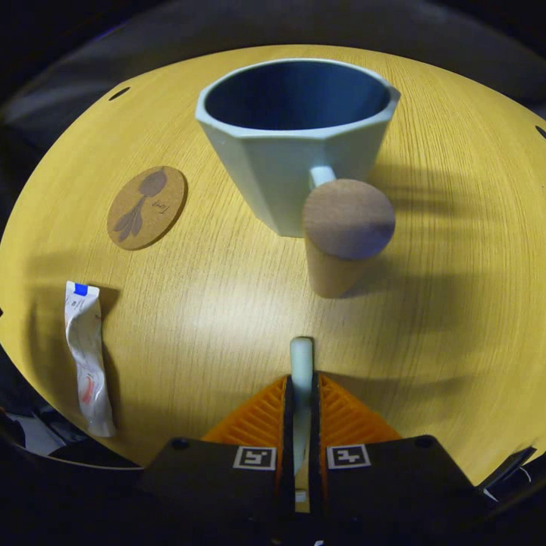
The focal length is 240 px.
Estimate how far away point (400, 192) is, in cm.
16.0
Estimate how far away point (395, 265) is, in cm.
15.1
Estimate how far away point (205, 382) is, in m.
0.142
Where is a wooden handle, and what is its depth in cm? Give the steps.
Pixel: (347, 211)
Edge pixels: (305, 241), (393, 232)
Size in pixels = √((393 - 305)² + (241 - 232)²) = 88 px
Real size ≈ 1.9 cm
Distance from the camera = focal length · real size / size in pixels = 240 · 1.9 / 88 = 5.2 cm
